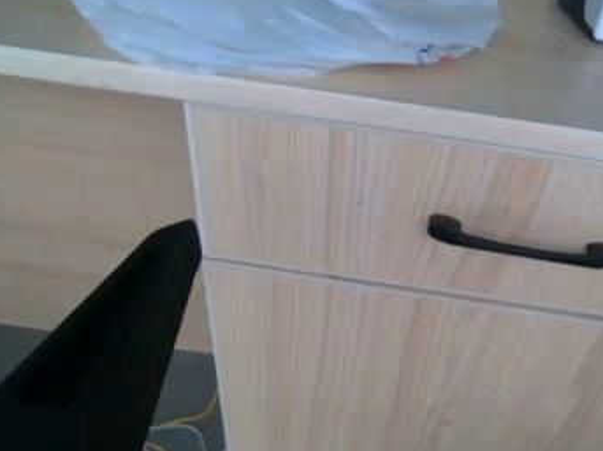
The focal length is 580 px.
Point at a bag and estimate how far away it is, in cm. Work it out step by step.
Location: (278, 6)
Edge pixels: (76, 5), (498, 5)
Apparent size = 498 - 76 = 422 px
Physical size ≈ 26.1 cm
Depth = focal length * physical size / apparent size = 580 * 26.1 / 422 = 35.9 cm
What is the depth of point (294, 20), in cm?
33.1
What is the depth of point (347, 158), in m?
0.375
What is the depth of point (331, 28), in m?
0.332
